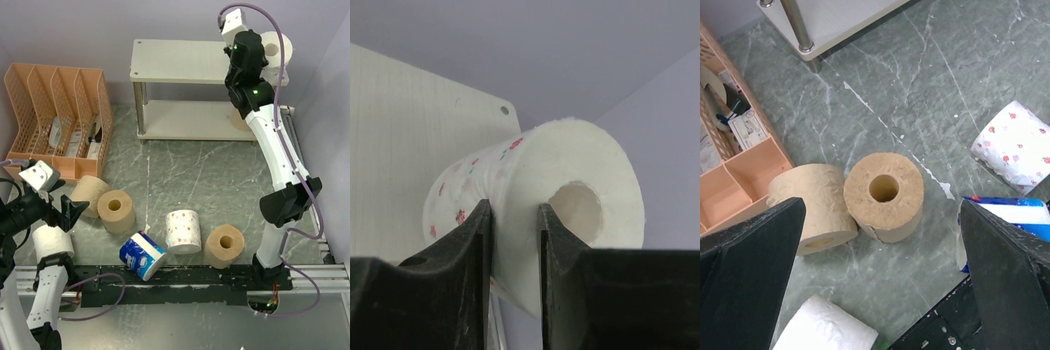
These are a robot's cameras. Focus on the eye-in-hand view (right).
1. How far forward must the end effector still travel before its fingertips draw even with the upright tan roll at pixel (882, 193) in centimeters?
18
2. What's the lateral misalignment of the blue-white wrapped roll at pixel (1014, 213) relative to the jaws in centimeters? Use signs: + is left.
-16
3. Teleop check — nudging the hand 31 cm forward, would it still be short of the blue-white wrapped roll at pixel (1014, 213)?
no
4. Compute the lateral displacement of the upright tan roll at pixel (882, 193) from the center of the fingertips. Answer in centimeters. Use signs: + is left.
2
